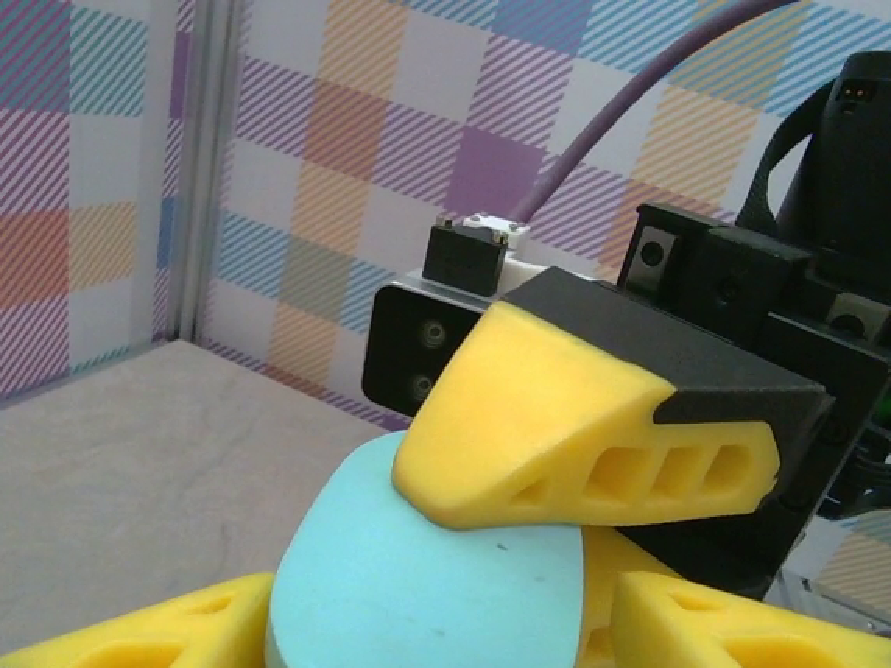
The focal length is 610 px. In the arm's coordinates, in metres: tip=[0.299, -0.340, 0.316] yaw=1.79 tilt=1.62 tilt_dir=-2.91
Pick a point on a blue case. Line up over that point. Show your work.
Blue case: pixel (426, 625)
Going straight down, the gripper lands at: (451, 607)
Error right in the image ≈ -0.007 m
Error up in the image ≈ -0.017 m
Image right, in the arm's axes = (cos(yaw), sin(yaw)) = (cos(1.79), sin(1.79)) = (-0.217, 0.976)
Image up, in the arm's axes = (-sin(yaw), cos(yaw)) = (-0.976, -0.217)
Move = error right × image right + error up × image up = -0.007 × (-0.217, 0.976) + (-0.017) × (-0.976, -0.217) = (0.018, -0.003) m
Goal = tip + move = (0.299, -0.340) + (0.018, -0.003) = (0.317, -0.343) m
Distance to move = √(0.018² + (-0.003)²) = 0.018 m
Lined up before the move (within 0.02 m)? 0.018 < 0.02, so yes
